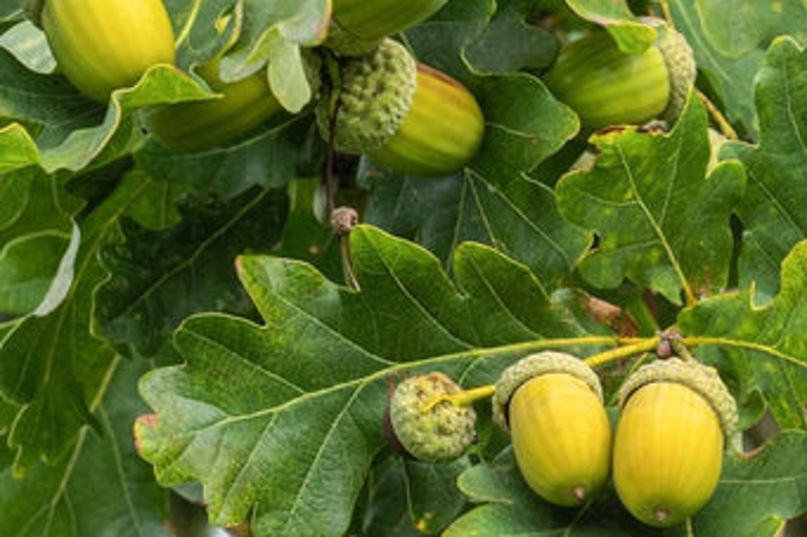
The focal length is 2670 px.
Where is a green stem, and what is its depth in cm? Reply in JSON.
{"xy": [592, 363], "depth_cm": 41.9}
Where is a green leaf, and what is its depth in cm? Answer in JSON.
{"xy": [330, 377], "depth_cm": 42.1}
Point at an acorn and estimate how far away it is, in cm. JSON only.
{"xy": [98, 8], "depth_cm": 40.3}
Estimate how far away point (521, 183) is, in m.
0.450
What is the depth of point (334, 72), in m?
0.431
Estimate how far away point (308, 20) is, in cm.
39.7
